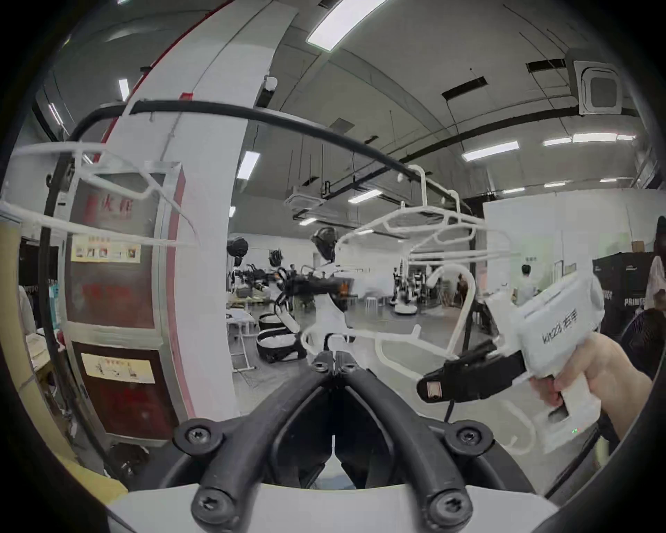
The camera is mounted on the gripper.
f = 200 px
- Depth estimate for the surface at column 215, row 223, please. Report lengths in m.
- approx. 0.97 m
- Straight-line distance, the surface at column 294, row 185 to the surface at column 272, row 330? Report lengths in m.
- approx. 4.82 m
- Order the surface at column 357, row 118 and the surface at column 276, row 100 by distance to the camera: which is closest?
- the surface at column 276, row 100
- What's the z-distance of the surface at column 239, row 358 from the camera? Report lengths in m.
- approx. 2.30 m
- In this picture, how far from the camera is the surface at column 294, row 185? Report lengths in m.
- approx. 5.90 m
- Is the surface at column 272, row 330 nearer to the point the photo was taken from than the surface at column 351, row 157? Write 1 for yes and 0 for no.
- 1
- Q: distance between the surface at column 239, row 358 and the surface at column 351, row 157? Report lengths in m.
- approx. 5.25 m
